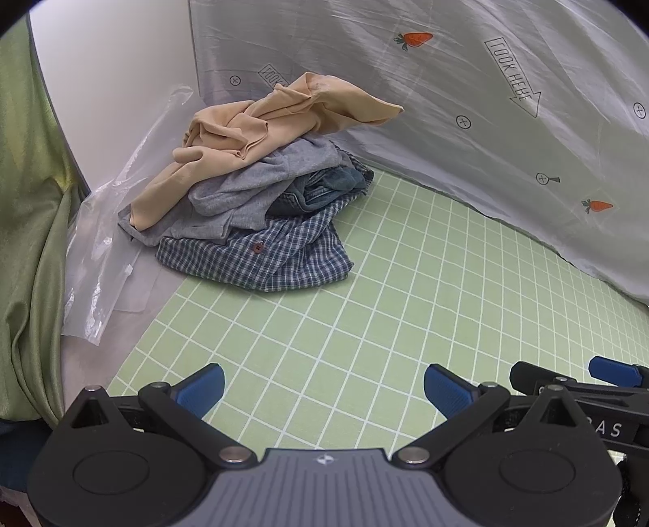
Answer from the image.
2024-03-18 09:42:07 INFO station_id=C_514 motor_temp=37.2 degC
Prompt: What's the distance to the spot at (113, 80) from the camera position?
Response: About 33.6 cm from the camera.

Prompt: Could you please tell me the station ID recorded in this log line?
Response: C_514

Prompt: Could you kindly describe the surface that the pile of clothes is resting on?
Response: The clothes are resting mostly on a light green surface with a white grid pattern.

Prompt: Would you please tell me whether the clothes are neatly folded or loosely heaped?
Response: Loosely heaped

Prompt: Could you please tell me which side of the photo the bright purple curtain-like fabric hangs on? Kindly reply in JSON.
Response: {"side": "left", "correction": "The hanging fabric is green, not bright purple."}

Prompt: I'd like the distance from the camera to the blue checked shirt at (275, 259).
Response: I'd estimate 36.7 cm.

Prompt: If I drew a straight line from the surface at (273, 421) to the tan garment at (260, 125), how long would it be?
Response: Roughly 37.6 cm.

